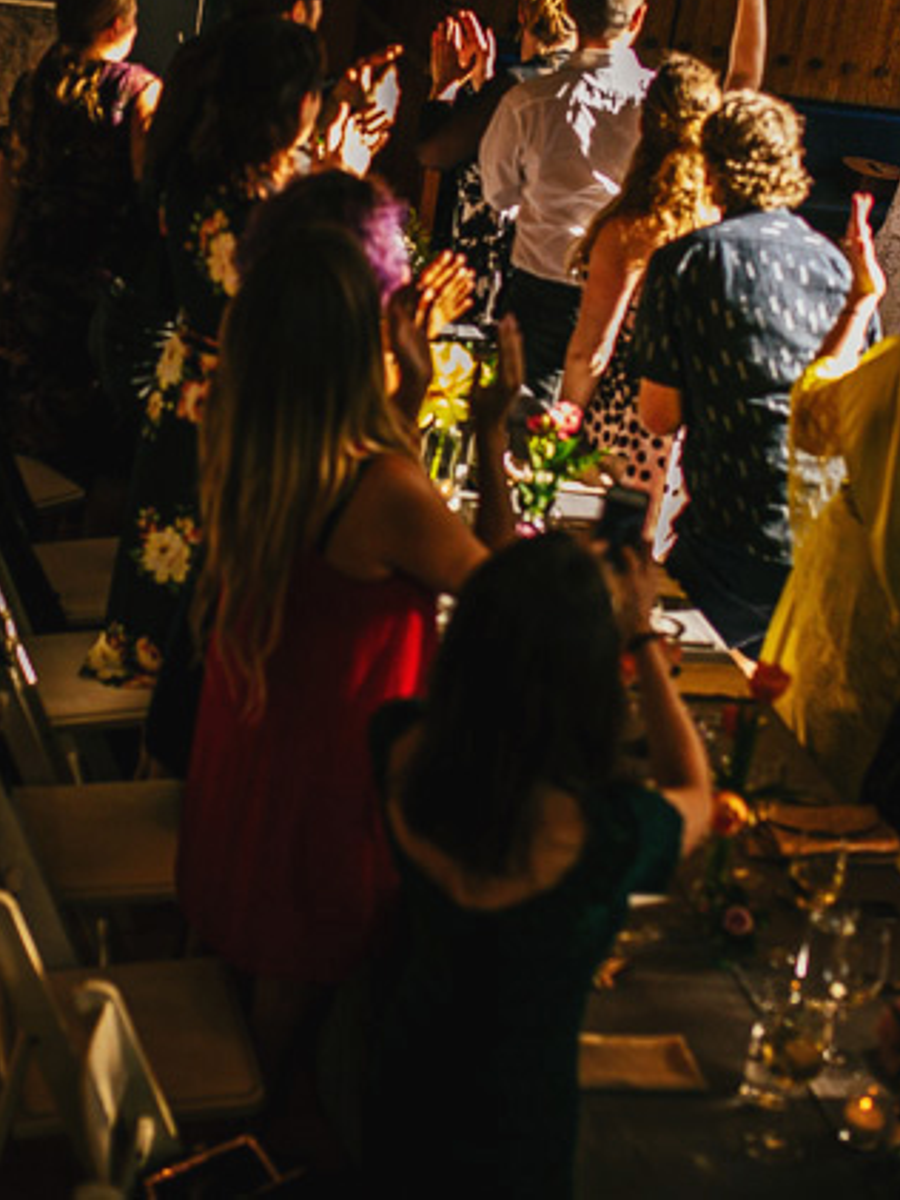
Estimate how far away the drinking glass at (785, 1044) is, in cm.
248.1
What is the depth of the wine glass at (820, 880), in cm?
278.7
